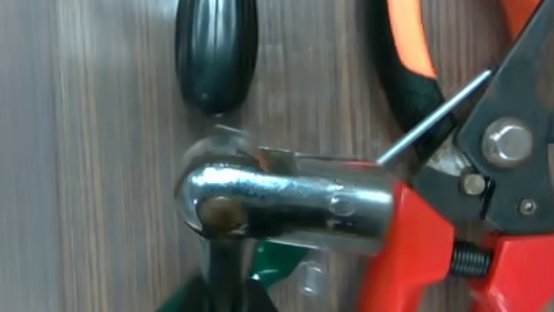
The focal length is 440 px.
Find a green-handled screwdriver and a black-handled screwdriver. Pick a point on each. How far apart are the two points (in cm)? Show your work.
Green-handled screwdriver: at (271, 263), depth ≈ 12.7 cm
Black-handled screwdriver: at (216, 16), depth ≈ 11.9 cm
Gap in the image plane ≈ 7.1 cm
Depth gap = 12.7 − 11.9 = 0.8 cm
Straight-line distance = √(gap in the image plane² + depth gap²) = √(7.1² + 0.8²) = 7.1 cm
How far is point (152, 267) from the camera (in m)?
0.144
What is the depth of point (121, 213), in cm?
14.4
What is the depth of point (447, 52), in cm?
14.0
